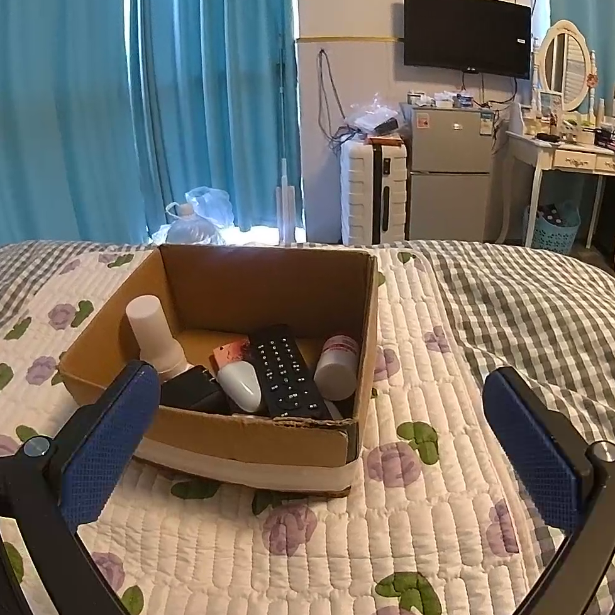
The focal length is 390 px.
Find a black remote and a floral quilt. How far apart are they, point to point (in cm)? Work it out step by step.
Black remote: pixel (287, 375), depth ≈ 31.2 cm
Floral quilt: pixel (387, 554), depth ≈ 20.1 cm
Gap in the image plane ≈ 12.5 cm
Depth gap = 31.2 − 20.1 = 11.1 cm
Straight-line distance = √(gap in the image plane² + depth gap²) = √(12.5² + 11.1²) = 16.7 cm
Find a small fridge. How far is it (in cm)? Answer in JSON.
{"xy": [450, 170], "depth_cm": 175.3}
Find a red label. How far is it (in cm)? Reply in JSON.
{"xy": [339, 346], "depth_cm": 34.0}
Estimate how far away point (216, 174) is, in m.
2.18
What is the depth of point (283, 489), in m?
0.25
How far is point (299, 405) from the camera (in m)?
0.28
